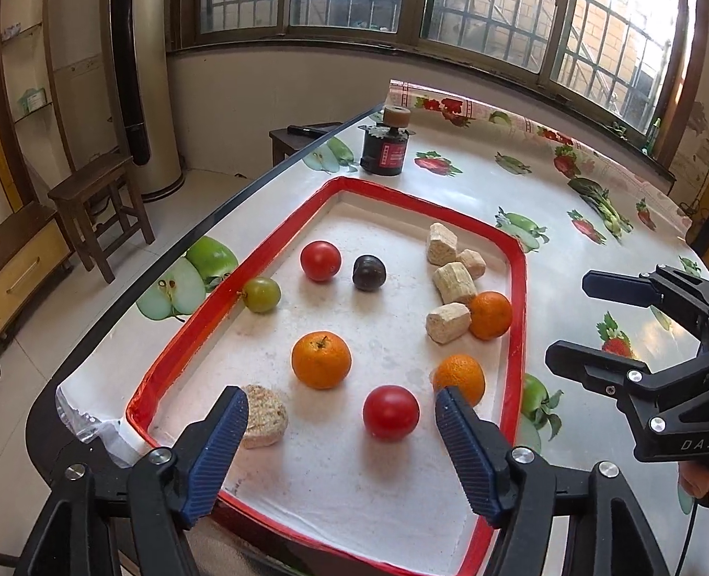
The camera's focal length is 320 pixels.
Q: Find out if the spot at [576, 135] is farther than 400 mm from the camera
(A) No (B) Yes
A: B
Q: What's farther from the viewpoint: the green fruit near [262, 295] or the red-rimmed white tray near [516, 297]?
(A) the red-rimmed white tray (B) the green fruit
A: A
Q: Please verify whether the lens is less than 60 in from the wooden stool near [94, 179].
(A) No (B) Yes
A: B
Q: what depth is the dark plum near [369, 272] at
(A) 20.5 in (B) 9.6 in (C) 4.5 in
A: B
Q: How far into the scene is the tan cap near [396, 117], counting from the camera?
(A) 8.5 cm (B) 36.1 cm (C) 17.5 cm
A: B
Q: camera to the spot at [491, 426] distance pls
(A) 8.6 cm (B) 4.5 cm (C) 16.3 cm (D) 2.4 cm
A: A
